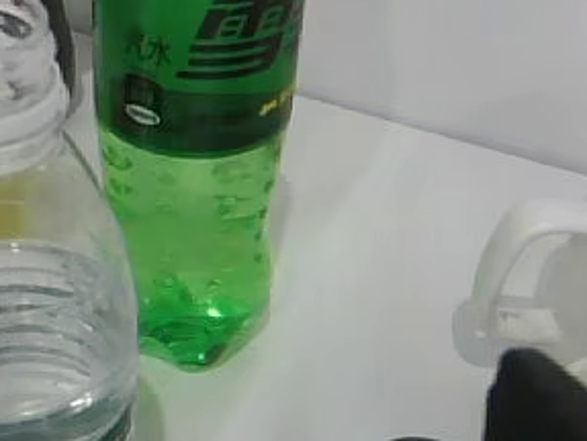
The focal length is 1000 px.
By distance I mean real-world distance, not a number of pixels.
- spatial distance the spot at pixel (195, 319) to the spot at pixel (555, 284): 5 inches
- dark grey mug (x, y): dark grey mug not found
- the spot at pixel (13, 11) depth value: 7 inches
